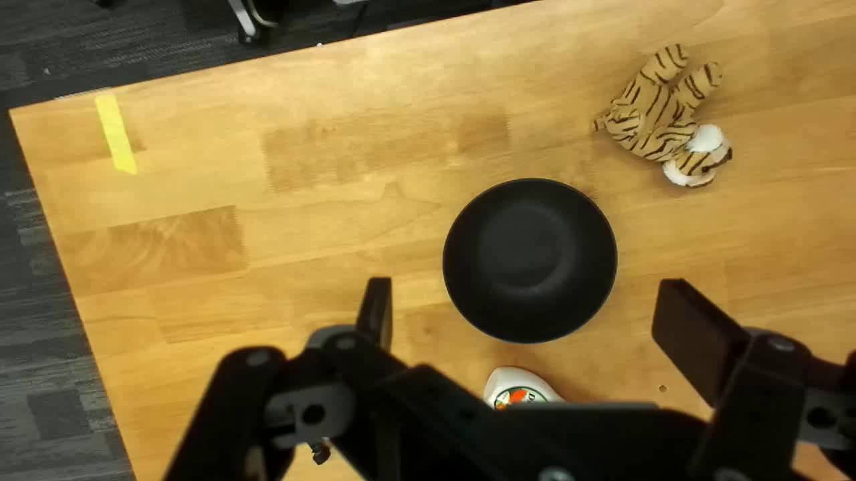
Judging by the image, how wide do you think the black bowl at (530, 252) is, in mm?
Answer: 173
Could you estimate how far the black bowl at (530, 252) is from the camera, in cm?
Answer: 54.9
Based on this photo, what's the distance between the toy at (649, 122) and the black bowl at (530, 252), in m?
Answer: 0.179
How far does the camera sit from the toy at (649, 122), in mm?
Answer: 463
